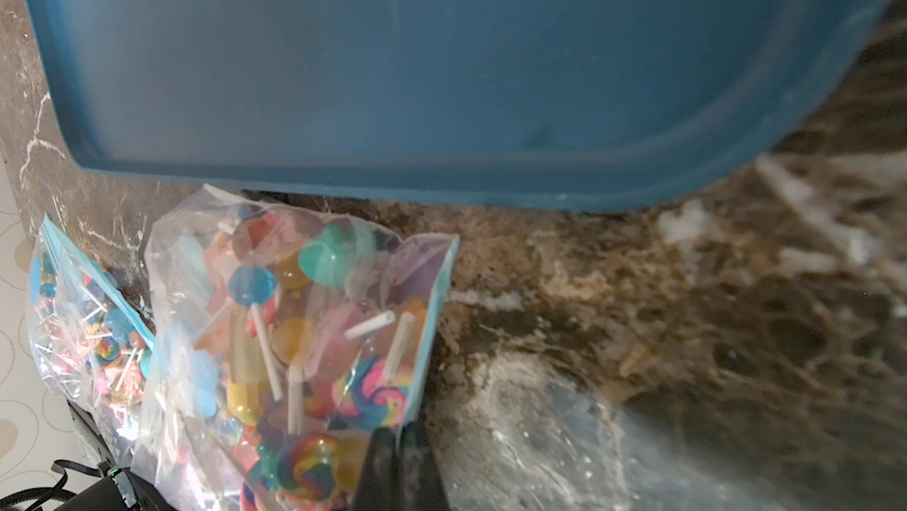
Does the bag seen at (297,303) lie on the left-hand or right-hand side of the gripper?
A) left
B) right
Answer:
A
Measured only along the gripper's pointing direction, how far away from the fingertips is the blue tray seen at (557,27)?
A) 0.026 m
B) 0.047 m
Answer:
A
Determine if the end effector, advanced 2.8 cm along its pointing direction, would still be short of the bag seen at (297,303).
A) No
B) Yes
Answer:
B
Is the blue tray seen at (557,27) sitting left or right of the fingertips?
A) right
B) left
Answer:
A
